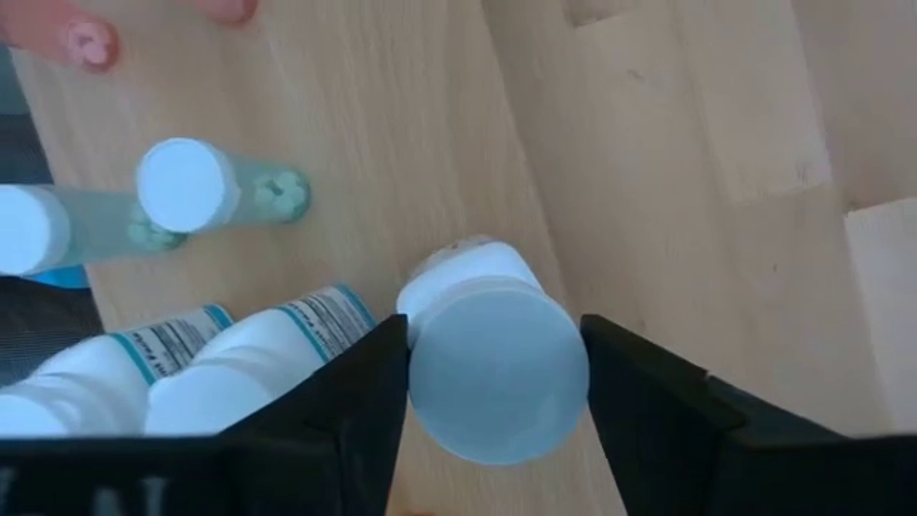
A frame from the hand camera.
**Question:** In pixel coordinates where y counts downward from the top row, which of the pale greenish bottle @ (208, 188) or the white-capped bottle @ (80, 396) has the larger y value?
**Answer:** The white-capped bottle.

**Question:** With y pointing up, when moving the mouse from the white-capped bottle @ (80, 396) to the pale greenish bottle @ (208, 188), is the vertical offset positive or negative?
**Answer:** Positive.

